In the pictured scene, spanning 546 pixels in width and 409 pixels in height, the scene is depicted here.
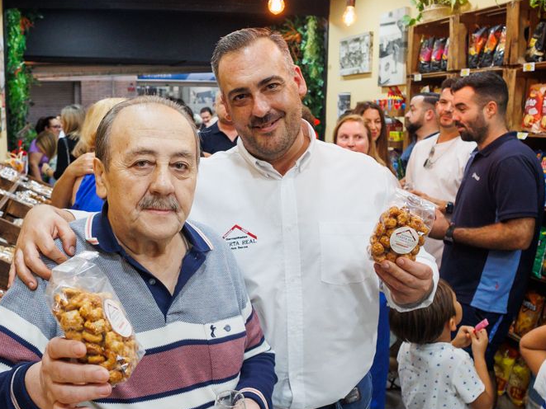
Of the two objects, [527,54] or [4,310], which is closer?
[4,310]

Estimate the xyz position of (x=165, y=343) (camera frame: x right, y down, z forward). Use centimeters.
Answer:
(-24, 30, 126)

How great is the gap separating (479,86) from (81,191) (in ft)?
6.95

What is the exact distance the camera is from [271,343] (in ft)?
5.79

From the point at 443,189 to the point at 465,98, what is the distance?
31.0 inches

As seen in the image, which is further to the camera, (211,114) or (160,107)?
(211,114)

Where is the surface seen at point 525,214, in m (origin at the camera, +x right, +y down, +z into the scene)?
(1.21, 0.06, 3.19)

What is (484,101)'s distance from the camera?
3349 mm

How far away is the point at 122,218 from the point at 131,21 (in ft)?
27.0

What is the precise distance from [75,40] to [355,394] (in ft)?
26.0

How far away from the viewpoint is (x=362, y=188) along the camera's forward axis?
6.34ft

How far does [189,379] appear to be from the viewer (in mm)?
1299

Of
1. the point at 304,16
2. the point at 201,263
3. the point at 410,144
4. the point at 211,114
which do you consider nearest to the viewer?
the point at 201,263

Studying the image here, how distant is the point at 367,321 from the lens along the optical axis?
6.22ft

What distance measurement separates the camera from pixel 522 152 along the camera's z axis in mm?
3256

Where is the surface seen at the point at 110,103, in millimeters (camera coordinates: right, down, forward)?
(-800, -490, 2858)

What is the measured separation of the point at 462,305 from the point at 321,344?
178cm

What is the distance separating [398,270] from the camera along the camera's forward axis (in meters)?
1.64

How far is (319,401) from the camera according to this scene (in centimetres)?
180

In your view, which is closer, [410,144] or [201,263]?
[201,263]

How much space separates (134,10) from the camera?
28.6ft

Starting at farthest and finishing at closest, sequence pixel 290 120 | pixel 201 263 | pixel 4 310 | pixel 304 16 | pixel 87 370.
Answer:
pixel 304 16, pixel 290 120, pixel 201 263, pixel 4 310, pixel 87 370

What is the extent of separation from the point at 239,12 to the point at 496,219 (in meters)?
6.60
